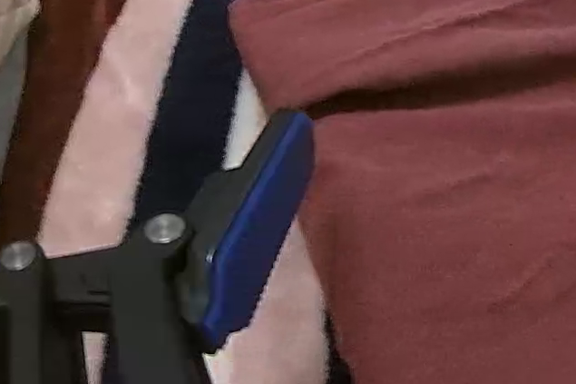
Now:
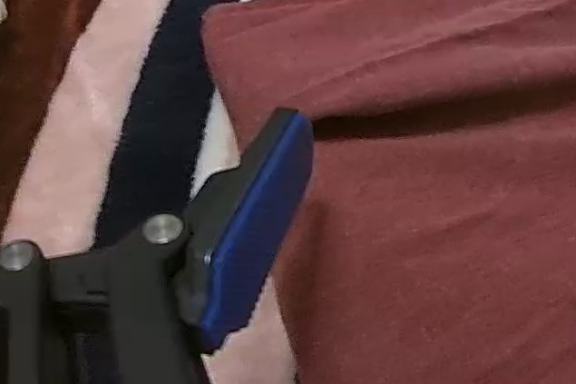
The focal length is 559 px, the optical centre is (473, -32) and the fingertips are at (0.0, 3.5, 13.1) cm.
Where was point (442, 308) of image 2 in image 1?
[453, 253]
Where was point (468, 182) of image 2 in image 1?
[473, 147]
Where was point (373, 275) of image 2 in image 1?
[391, 225]
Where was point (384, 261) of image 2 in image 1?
[400, 213]
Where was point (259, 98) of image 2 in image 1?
[285, 79]
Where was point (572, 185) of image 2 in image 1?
[566, 150]
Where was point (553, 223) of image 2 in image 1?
[550, 182]
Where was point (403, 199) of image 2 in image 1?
[416, 161]
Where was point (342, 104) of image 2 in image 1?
[360, 80]
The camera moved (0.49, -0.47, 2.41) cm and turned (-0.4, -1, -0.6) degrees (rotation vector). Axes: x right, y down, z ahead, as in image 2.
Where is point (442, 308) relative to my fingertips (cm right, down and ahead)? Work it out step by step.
Match in image 1: (453, 253)
Lens distortion: too large to triangulate
Depth ≈ 13.4 cm
Right of the camera ≈ -0.9 cm
Down from the camera ≈ 9.4 cm
Offset = (right, down, depth) − fingertips = (-0.9, 9.4, 13.4) − (0.0, 3.5, 13.1) = (-0.9, 5.9, 0.3) cm
Between the fingers? no
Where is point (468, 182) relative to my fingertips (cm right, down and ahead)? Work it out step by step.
Match in image 1: (473, 147)
Lens distortion: too large to triangulate
Depth ≈ 16.8 cm
Right of the camera ≈ -0.2 cm
Down from the camera ≈ 6.8 cm
Offset = (right, down, depth) − fingertips = (-0.2, 6.8, 16.8) − (0.0, 3.5, 13.1) = (-0.2, 3.3, 3.7) cm
Between the fingers? no
